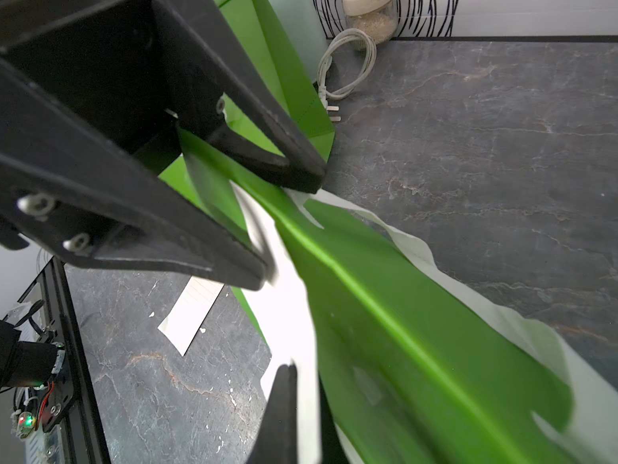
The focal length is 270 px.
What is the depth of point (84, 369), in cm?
44.4
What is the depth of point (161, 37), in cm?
9.6
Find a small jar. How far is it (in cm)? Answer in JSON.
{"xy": [370, 10], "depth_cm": 39.9}
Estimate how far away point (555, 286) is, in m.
0.218
